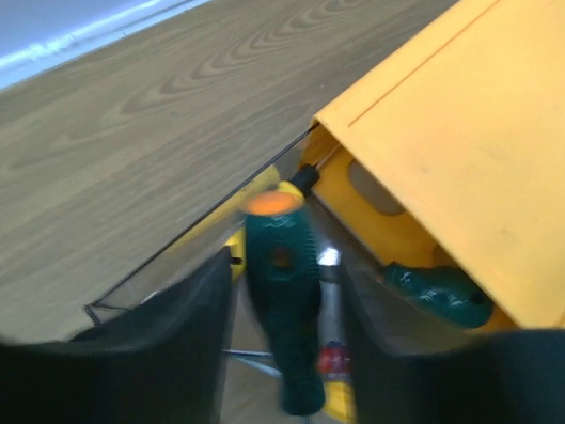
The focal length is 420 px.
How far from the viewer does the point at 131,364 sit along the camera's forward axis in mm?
67

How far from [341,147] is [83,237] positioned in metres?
0.199

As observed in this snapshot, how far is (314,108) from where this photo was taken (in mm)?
366

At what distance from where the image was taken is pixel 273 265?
0.140 metres

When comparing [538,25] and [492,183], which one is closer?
[492,183]

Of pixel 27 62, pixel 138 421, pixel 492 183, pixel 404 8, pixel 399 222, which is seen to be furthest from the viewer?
pixel 404 8

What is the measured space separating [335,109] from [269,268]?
9.4cm

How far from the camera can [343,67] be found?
0.382 m

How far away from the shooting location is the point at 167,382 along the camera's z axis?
3.28 inches

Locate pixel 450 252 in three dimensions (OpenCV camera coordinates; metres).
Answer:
(0.076, 0.018, 0.186)

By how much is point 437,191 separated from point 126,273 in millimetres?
225

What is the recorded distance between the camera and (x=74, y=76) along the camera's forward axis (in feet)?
1.144

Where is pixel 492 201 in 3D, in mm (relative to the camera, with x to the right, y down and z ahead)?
(103, -5, 199)

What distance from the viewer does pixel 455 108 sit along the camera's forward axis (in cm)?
21.2

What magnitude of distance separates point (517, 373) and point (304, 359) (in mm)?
126

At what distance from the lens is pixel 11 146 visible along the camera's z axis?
32.6cm

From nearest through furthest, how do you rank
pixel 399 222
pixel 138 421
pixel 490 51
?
pixel 138 421
pixel 490 51
pixel 399 222

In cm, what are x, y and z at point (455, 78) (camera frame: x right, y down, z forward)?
(9.2, -7.1, 21.7)

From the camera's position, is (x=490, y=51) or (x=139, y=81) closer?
(x=490, y=51)

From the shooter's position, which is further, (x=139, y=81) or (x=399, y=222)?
(x=139, y=81)

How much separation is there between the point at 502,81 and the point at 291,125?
0.179 m

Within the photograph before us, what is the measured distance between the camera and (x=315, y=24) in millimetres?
393

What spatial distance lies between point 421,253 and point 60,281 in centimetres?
24.9
